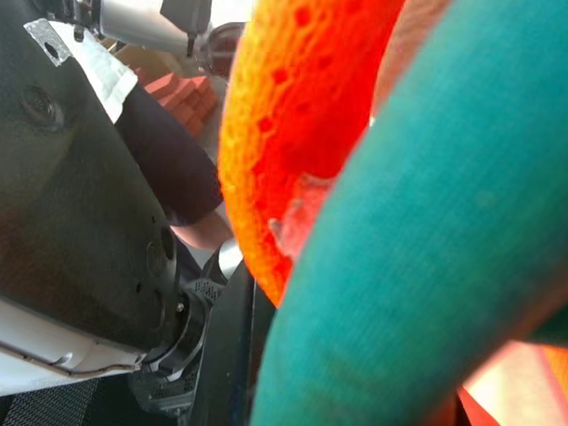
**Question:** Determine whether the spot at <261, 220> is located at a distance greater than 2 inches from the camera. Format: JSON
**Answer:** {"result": true}

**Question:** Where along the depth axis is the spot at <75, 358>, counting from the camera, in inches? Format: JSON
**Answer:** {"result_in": 6.7}

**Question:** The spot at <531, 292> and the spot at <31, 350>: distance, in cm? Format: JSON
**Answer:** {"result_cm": 18.2}

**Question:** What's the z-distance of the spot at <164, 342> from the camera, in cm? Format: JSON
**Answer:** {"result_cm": 24.6}

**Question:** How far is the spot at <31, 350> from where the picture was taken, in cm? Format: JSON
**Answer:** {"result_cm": 15.2}

